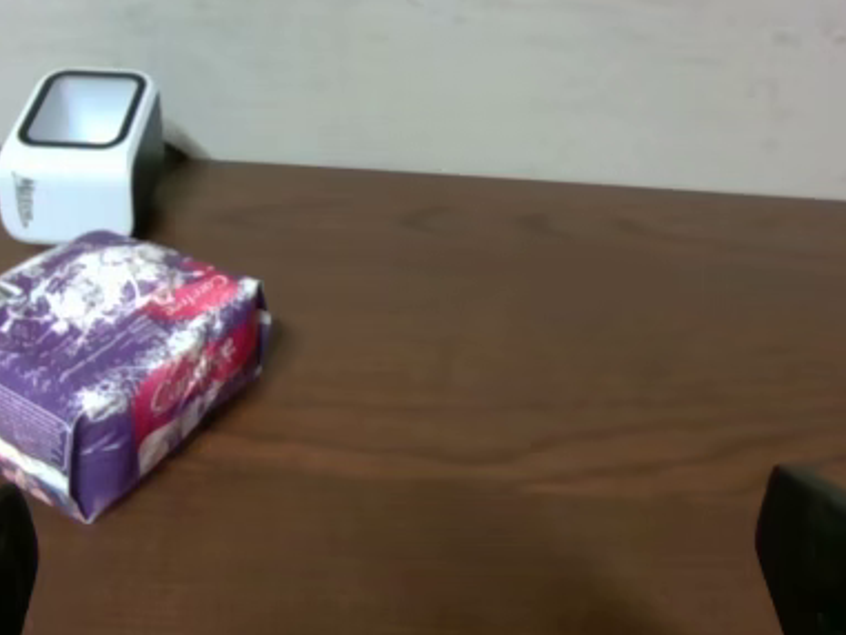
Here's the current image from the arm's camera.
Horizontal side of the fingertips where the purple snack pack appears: left
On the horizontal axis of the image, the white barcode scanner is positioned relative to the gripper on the left.
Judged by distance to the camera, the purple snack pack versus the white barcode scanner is closer.
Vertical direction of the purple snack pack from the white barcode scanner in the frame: down
